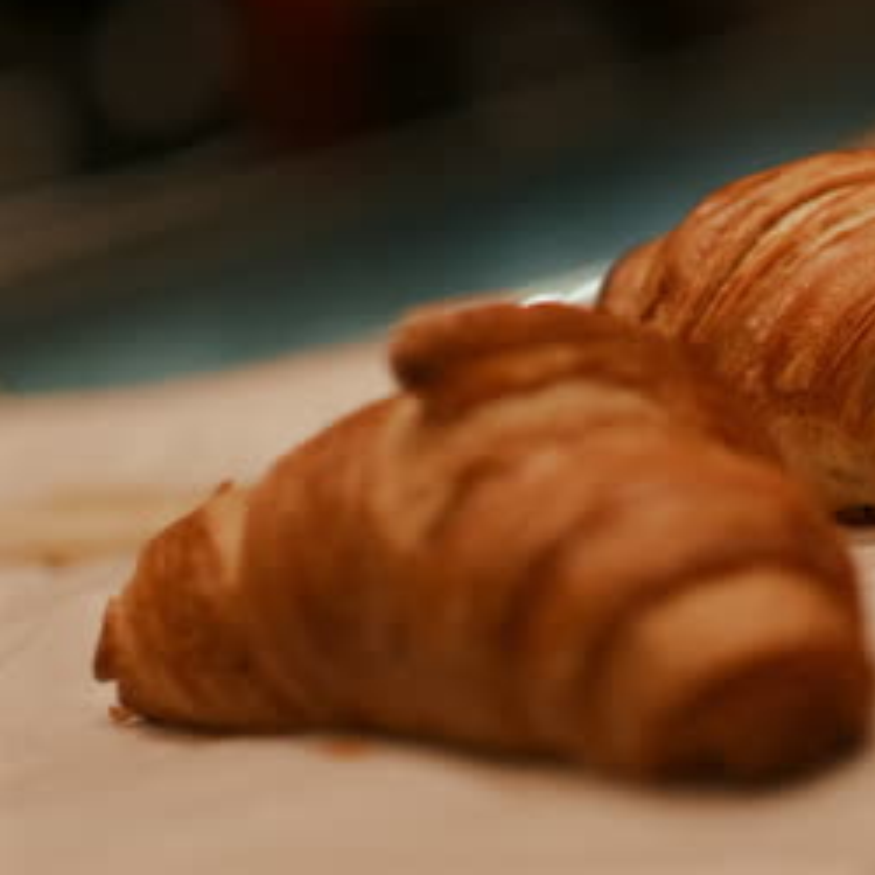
Q1. Let me check the distance from the croissant seen at [516, 565] to the spot at pixel [421, 747].
a: 0.03 meters
b: 0.05 meters
c: 0.08 meters
A1. b

Q2. Is the croissant seen at [516, 565] less than 0.97 meters out from the lens?
a: No
b: Yes
A2. b

Q3. depth from camera for the spot at pixel [421, 747]
a: 0.51 meters
b: 0.36 meters
A3. a

Q4. Work out how far the spot at pixel [264, 715] is from the camera's viewpoint.
a: 0.53 meters
b: 0.33 meters
c: 0.86 meters
A4. a

Q5. Quick one: depth of the spot at pixel [733, 726]?
a: 0.25 meters
b: 0.46 meters
A5. b

Q6. How far does the spot at pixel [498, 530] lie from the point of view of this shot?
a: 0.22 meters
b: 1.03 meters
c: 0.48 meters
d: 0.10 meters
A6. c

Q7. How far is the spot at pixel [498, 530] from the spot at pixel [733, 726]?
a: 0.05 meters
b: 0.10 meters
A7. a

